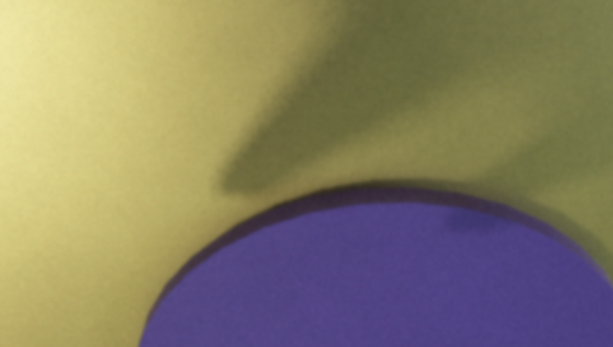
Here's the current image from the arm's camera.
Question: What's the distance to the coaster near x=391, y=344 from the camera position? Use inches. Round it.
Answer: 6 inches

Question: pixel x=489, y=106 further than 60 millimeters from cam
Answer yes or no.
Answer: yes

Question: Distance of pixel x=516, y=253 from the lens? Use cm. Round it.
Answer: 15 centimeters

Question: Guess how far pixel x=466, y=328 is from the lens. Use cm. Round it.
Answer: 16 centimeters

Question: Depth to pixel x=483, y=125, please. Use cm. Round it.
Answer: 14 centimeters

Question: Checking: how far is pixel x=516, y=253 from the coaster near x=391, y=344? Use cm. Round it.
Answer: 3 centimeters

